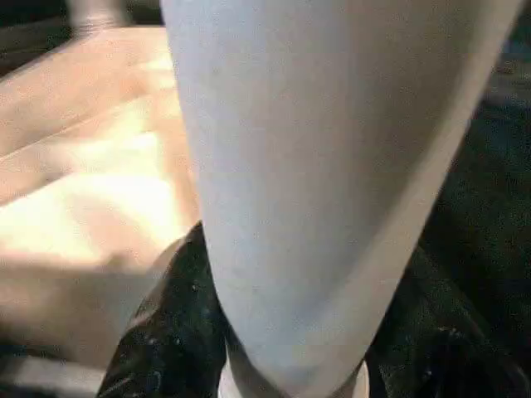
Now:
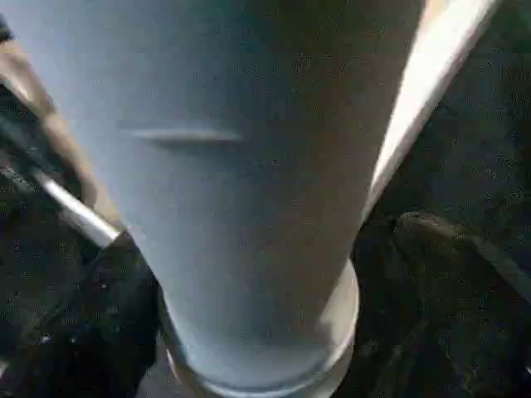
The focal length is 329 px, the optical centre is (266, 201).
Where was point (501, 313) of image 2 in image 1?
out of view
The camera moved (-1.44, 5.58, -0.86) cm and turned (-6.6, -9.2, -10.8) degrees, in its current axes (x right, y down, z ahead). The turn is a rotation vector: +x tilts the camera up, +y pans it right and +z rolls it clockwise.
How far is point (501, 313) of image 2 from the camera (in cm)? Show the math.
Match in image 1: out of view, so can't triangulate
Depth ~ 6.1 cm
